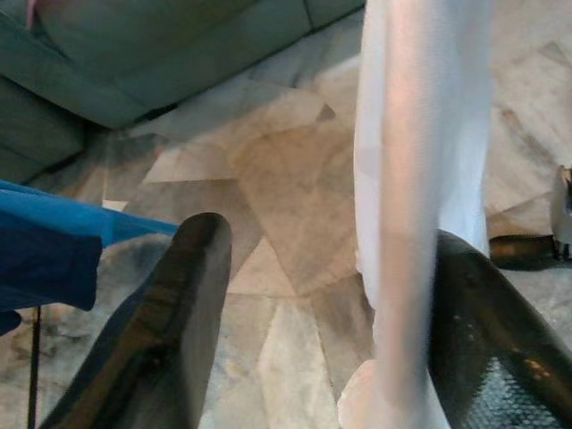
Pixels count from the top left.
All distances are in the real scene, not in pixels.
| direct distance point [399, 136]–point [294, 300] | 78 centimeters |
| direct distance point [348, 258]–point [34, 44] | 87 centimeters |
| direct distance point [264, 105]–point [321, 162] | 26 centimeters |
